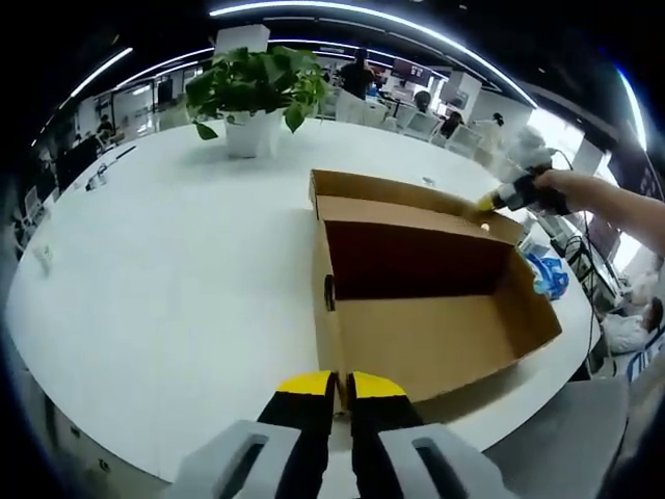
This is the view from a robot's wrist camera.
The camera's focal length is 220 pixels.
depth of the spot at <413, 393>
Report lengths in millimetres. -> 176 mm
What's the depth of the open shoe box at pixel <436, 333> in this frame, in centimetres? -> 22.7 cm
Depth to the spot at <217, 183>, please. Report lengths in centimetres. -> 36.0 cm
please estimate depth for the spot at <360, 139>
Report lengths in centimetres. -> 69.5 cm
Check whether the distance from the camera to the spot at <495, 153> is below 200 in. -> Yes
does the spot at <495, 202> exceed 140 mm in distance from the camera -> Yes
